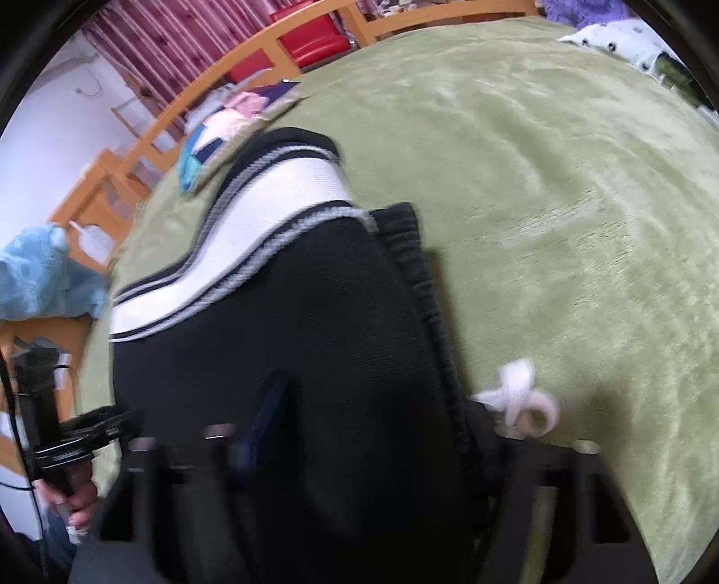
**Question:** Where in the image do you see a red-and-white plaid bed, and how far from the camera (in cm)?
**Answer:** Red-and-white plaid bed not found

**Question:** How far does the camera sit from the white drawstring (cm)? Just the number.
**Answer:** 10.3

